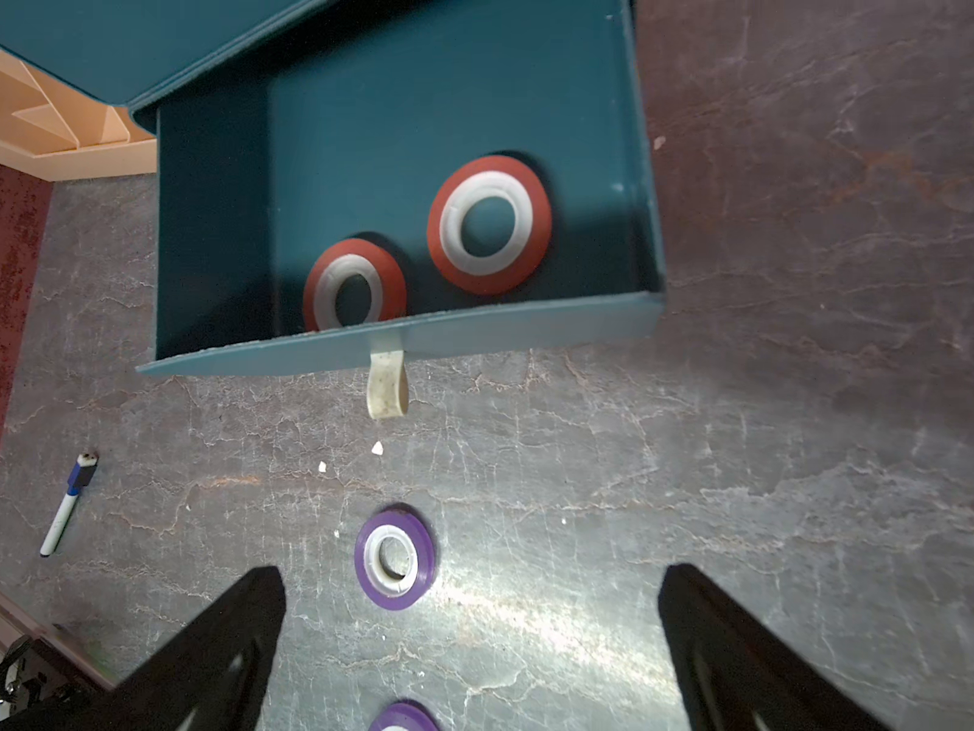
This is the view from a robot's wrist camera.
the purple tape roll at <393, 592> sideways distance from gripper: 5 cm left
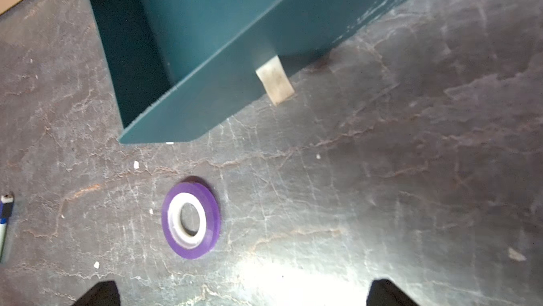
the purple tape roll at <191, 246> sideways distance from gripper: 4 cm left
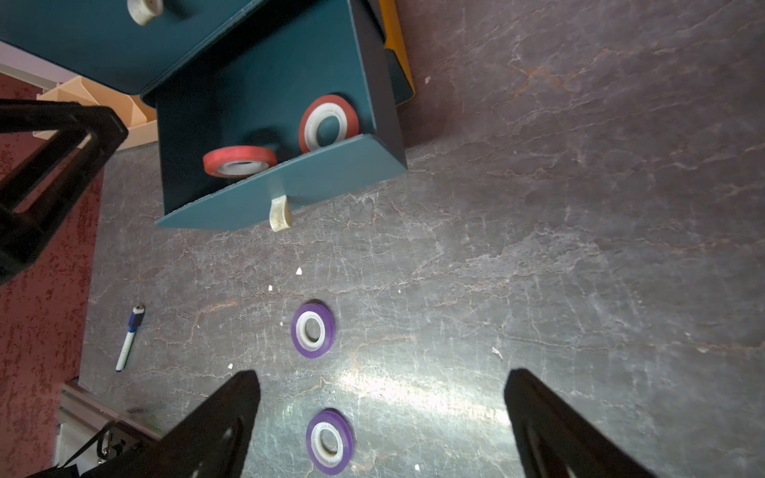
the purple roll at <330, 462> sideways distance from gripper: 5 cm left
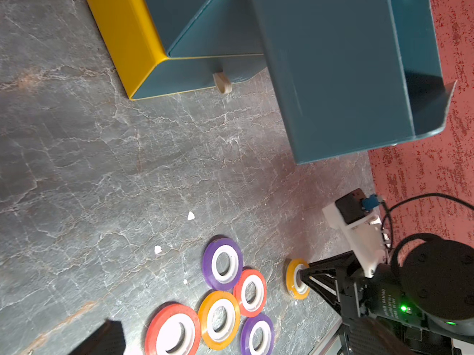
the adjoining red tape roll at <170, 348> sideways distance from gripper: 6 cm left
